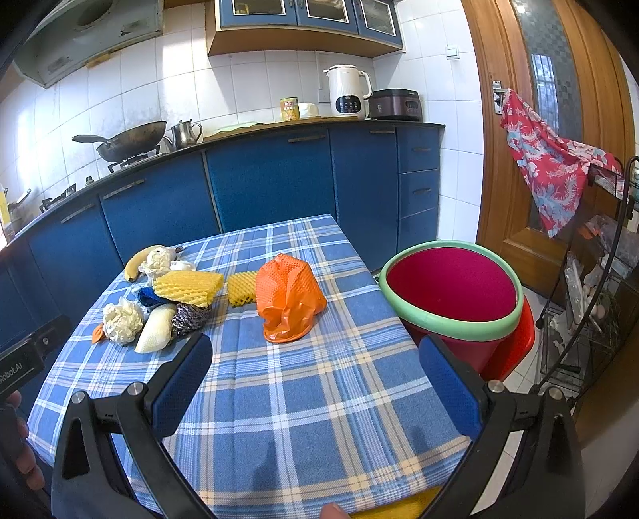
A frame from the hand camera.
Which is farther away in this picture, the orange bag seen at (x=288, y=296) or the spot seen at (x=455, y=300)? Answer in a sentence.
The spot seen at (x=455, y=300), it's more distant.
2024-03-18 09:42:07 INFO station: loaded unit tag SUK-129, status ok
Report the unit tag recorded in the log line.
The unit tag is SUK-129.
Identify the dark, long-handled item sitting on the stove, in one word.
Pan
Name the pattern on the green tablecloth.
The tablecloth is blue, with a plaid pattern.
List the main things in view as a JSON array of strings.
["table", "tablecloth", "orange plastic bag", "yellow sponges", "banana", "large tub", "cabinets", "frying pan", "kettle", "door", "floral cloth", "wire rack", "gripper"]
